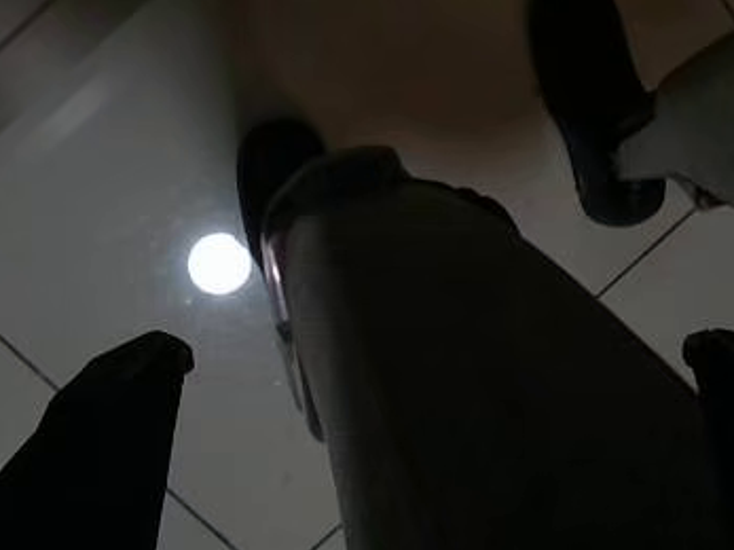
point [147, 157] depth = 23.0 in
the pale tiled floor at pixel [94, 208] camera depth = 23.1 in
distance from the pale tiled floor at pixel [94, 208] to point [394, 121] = 8.5 in
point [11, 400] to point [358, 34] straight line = 13.9 in
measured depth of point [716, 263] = 26.5 in
